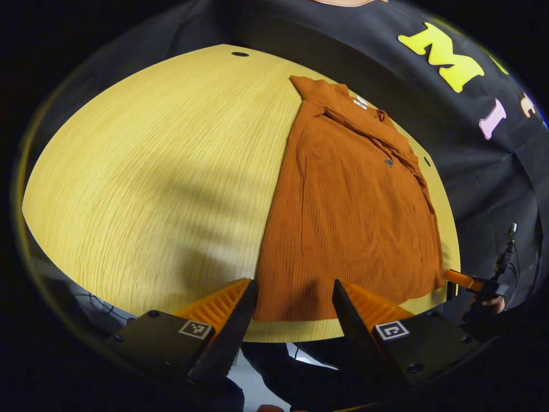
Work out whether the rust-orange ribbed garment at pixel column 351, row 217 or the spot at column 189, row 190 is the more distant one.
the rust-orange ribbed garment at pixel column 351, row 217
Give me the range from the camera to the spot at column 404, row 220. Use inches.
11 in
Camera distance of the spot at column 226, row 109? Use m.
0.22 m
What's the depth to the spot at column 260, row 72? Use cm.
30 cm
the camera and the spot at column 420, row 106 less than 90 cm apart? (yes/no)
yes
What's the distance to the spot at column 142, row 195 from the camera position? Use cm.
14 cm
